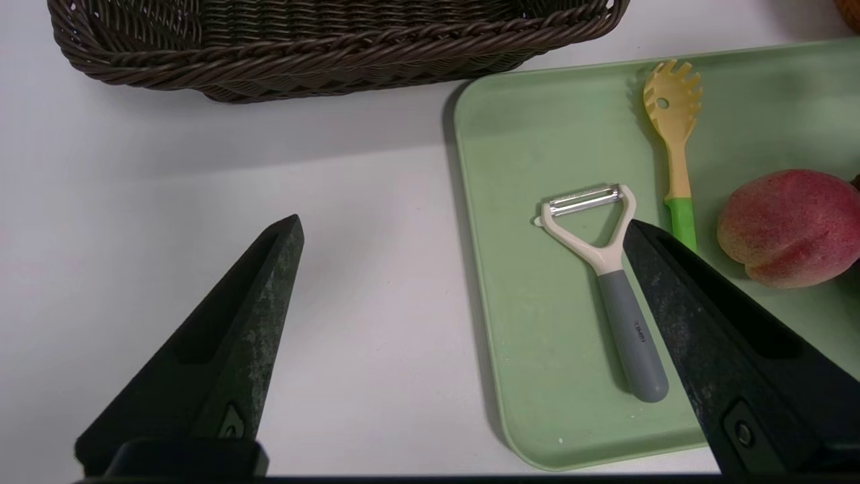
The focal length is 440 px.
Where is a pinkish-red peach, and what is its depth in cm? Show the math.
Pixel: (789, 217)
Opposite edges: (788, 170), (788, 288)
Span in the image = 288 - 170 = 118 px
Physical span ≈ 7.1 cm
Depth = focal length · physical span / span in the image = 440 · 7.1 / 118 = 26.5 cm
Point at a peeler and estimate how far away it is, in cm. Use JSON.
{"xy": [634, 341], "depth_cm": 27.0}
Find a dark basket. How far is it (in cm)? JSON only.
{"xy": [249, 51], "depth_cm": 21.3}
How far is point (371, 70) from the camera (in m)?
0.28
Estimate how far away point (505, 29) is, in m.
0.23
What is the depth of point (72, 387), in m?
0.28
